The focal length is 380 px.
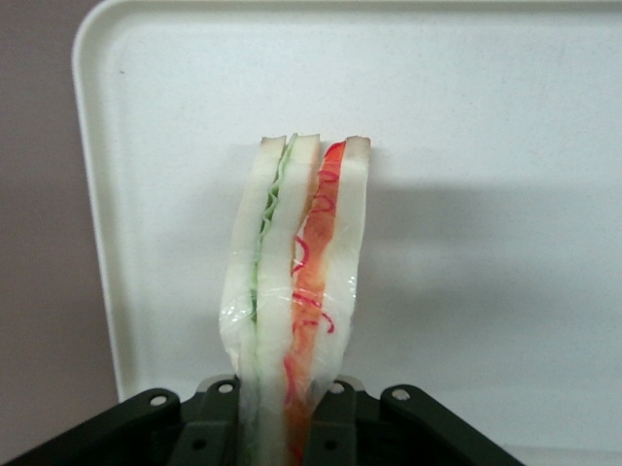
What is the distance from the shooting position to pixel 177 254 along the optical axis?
212mm

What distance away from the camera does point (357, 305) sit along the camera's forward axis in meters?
0.21

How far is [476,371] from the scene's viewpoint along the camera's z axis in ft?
0.73

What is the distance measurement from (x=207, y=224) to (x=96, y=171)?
0.06 m

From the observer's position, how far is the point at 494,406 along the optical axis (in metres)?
0.23

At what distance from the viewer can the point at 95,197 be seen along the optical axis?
201 millimetres

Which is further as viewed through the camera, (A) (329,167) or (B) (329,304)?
(A) (329,167)

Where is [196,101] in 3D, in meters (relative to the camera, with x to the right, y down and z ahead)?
(-0.059, -0.069, 0.191)

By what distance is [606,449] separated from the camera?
231mm

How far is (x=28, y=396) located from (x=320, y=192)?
0.25m

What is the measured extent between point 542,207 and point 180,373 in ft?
0.75

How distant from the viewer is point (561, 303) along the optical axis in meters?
0.21

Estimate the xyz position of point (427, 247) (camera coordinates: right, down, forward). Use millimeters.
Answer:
(61, 5, 203)

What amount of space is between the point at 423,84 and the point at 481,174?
54 mm

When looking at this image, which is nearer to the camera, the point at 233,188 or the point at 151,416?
the point at 151,416

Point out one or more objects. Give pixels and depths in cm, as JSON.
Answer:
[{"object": "sandwich", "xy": [296, 282], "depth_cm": 12.9}, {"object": "tray", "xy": [486, 146], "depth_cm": 18.9}]

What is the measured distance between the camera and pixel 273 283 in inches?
5.10

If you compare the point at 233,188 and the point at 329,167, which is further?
the point at 233,188
